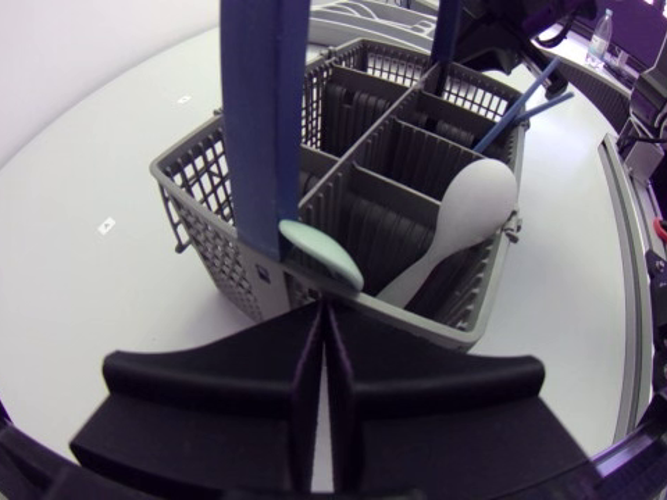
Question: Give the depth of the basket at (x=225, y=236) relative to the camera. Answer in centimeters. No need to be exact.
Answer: around 12cm

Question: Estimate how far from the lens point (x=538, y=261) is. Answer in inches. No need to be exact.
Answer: around 10in

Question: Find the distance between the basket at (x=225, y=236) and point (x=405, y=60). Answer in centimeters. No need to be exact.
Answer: around 21cm

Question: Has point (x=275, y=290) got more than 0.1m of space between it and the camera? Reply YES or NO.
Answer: YES

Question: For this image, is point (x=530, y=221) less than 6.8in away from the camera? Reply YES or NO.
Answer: NO

